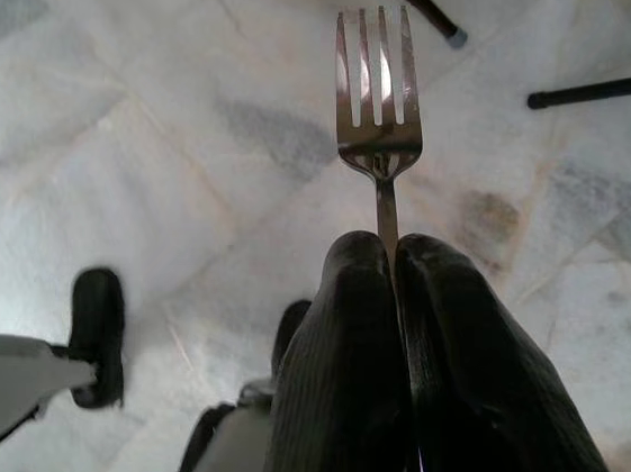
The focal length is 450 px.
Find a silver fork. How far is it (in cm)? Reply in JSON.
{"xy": [381, 151], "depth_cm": 12.2}
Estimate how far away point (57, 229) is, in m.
0.662
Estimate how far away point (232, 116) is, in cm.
66.5
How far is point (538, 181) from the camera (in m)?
0.646
